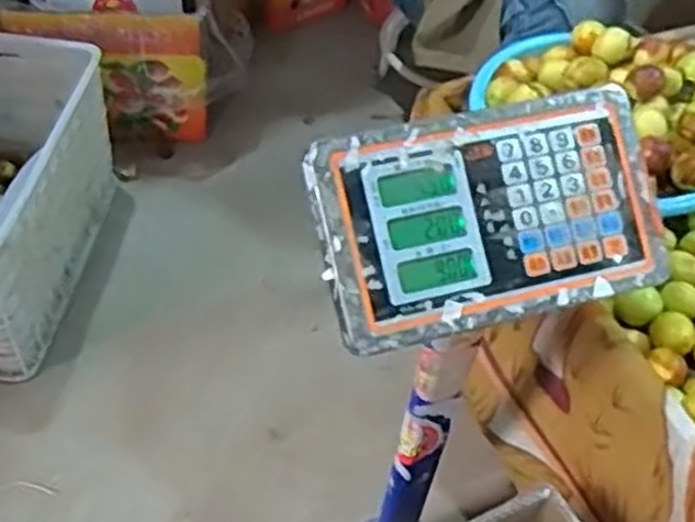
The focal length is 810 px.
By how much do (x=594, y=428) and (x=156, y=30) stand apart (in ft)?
3.135

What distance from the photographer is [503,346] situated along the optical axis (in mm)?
868

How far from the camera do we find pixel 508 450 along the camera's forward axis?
35.14 inches

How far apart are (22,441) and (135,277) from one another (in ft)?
1.084

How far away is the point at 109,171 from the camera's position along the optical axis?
1405mm

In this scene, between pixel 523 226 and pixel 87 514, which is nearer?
pixel 523 226

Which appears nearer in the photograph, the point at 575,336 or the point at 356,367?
the point at 575,336

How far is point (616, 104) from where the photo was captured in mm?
618

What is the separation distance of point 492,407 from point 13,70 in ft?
3.112

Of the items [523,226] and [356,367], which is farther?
[356,367]

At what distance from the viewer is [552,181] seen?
0.599 meters

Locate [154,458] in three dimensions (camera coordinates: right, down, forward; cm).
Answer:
(-26.8, 27.4, 109.0)

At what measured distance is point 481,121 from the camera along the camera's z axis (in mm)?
587

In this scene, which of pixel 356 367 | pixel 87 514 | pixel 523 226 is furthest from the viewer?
pixel 356 367

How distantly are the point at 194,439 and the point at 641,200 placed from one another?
72.7 centimetres

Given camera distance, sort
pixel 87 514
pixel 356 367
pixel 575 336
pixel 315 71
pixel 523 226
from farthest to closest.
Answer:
pixel 315 71 > pixel 356 367 > pixel 87 514 > pixel 575 336 > pixel 523 226

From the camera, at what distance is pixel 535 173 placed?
0.595 m

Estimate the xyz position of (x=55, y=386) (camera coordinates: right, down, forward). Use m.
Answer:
(-0.438, 0.188, 1.167)

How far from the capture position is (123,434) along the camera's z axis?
111.1 centimetres

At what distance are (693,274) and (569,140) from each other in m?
0.251

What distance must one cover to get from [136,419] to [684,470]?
28.77 inches

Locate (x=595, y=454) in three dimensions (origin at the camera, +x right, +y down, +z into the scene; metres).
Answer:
(0.231, 0.183, 0.784)

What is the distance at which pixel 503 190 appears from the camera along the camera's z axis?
0.587m
